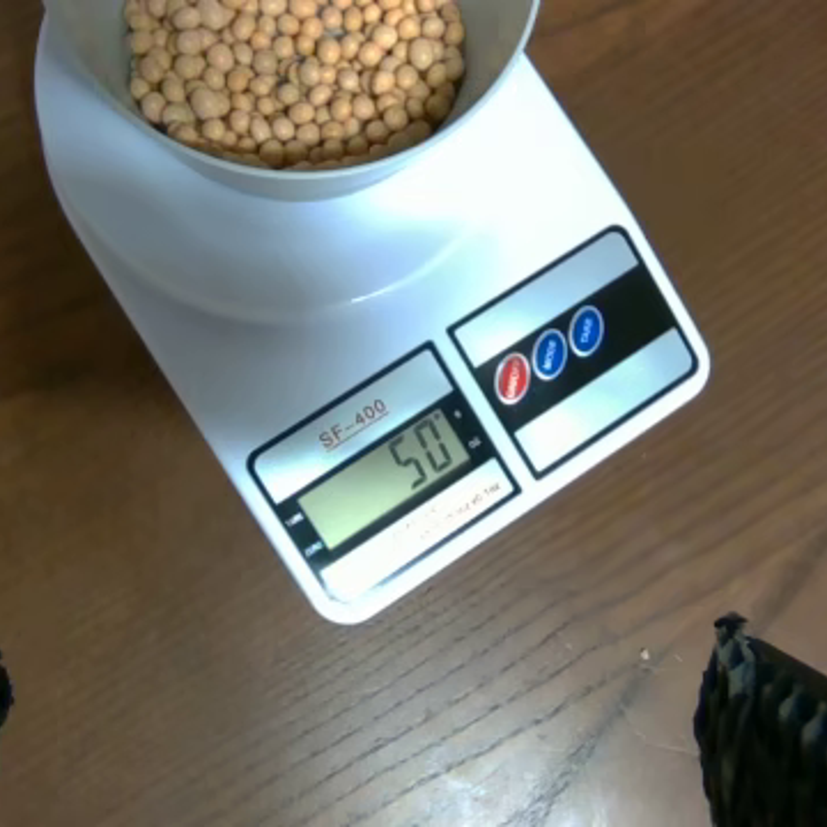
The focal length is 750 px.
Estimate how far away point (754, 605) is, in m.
0.249
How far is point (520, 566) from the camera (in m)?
0.244
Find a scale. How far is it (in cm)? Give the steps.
Location: (582, 196)
Edges: (148, 346), (550, 93)
Apparent span = √((550 - 148)² + (346 - 93)²) = 475 px
Actual span ≈ 15.0 cm
Distance from the camera = focal length × actual span / apparent span = 750 × 15.0 / 475 = 23.7 cm
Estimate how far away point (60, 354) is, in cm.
23.9
